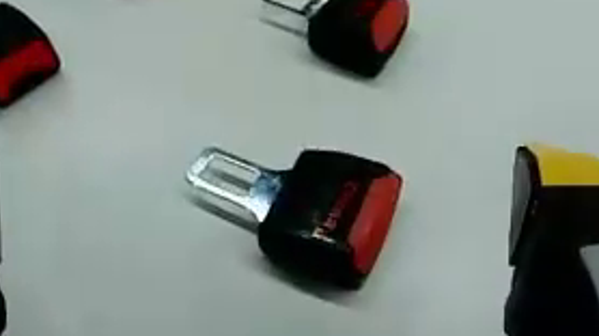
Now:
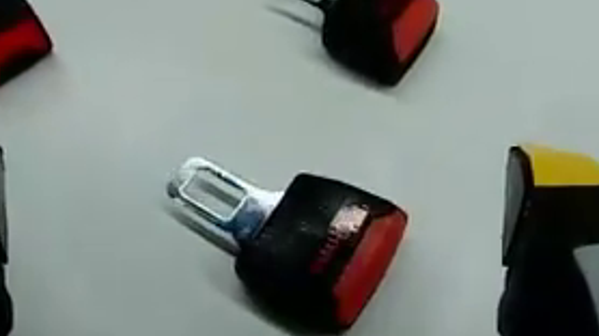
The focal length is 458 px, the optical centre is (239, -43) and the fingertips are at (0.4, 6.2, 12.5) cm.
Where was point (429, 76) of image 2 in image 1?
[406, 68]
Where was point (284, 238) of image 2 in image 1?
[297, 207]
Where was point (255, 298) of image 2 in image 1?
[275, 264]
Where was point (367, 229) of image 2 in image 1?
[369, 192]
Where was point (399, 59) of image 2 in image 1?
[377, 53]
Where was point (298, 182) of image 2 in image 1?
[303, 157]
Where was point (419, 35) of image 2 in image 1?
[393, 32]
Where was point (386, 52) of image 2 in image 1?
[366, 48]
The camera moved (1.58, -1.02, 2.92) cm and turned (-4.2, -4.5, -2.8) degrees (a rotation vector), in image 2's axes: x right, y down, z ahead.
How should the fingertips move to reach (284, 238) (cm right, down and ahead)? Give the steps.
Same point in image 1: (297, 207)
Lens distortion: too large to triangulate
Estimated depth ≈ 13.8 cm
Right of the camera ≈ 1.6 cm
Down from the camera ≈ 9.9 cm
Offset = (right, down, depth) − fingertips = (1.6, 9.9, 13.8) − (0.4, 6.2, 12.5) = (1.2, 3.7, 1.3) cm
Would the fingertips close on that exact spot? no
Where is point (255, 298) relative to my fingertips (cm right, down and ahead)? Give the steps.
Same point in image 1: (275, 264)
Lens distortion: too large to triangulate
Estimated depth ≈ 13.8 cm
Right of the camera ≈ 0.6 cm
Down from the camera ≈ 12.9 cm
Offset = (right, down, depth) − fingertips = (0.6, 12.9, 13.8) − (0.4, 6.2, 12.5) = (0.2, 6.7, 1.3) cm
Would the fingertips close on that exact spot? no
